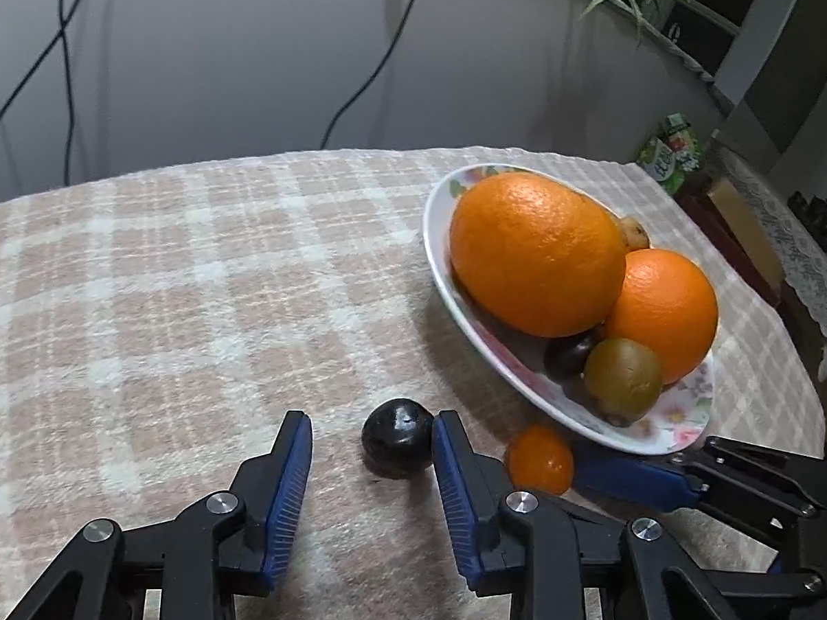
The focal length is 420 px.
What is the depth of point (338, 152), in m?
0.255
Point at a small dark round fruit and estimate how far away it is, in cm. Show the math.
Pixel: (398, 429)
Edge pixels: (394, 478), (398, 398)
Size in pixels = sqrt((398 - 394)**2 + (478 - 398)**2) = 80 px
True size ~ 2.6 cm
Depth = focal length * true size / size in pixels = 420 * 2.6 / 80 = 13.7 cm
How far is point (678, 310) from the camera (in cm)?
14.5
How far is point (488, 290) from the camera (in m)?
0.145
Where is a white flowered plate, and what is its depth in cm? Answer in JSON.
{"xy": [676, 420], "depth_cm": 14.8}
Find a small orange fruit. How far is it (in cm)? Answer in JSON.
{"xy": [538, 460], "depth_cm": 13.3}
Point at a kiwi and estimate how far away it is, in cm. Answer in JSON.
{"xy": [622, 373], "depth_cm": 13.4}
